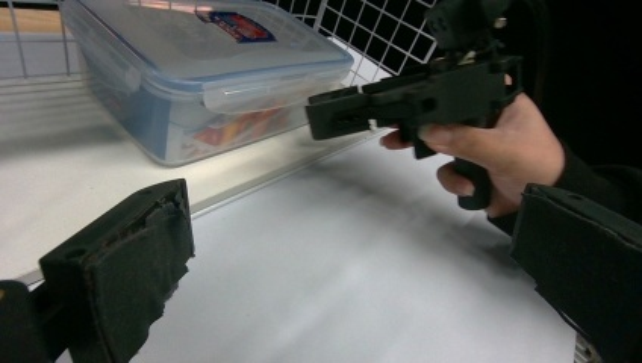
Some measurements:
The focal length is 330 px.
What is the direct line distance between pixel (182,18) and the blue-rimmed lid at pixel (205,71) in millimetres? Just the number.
76
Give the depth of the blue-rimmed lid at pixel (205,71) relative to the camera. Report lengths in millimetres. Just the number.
194
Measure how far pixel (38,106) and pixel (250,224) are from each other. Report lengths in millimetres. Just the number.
161
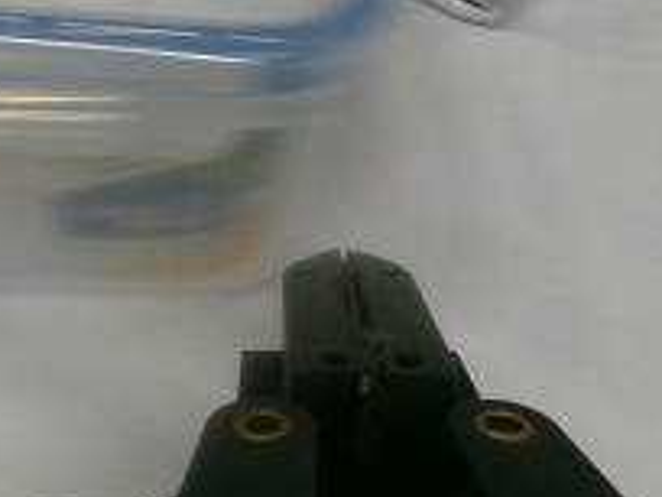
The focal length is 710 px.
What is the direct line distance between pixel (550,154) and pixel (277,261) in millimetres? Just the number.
77
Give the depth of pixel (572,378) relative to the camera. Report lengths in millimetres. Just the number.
147
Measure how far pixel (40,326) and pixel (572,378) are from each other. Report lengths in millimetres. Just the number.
107
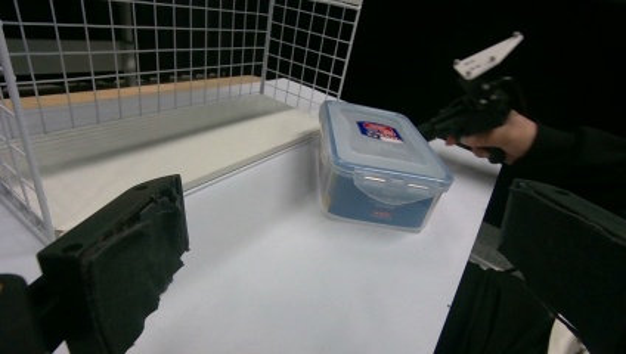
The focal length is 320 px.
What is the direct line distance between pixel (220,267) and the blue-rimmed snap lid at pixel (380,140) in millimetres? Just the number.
212
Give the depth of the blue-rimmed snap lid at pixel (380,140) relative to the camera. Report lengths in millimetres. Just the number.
355
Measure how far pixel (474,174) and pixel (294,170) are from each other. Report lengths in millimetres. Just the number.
291
